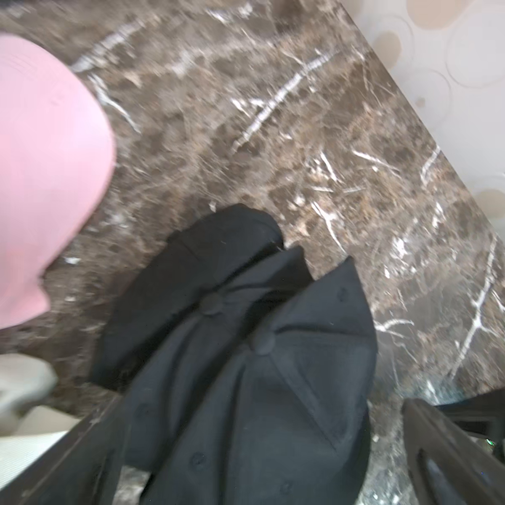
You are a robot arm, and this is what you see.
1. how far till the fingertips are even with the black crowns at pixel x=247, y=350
66 millimetres or so.
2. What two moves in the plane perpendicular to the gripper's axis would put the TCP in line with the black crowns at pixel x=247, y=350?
Aligning the claw with the black crowns at pixel x=247, y=350 in the end effector's frame takes 10 millimetres to the left and 41 millimetres down.
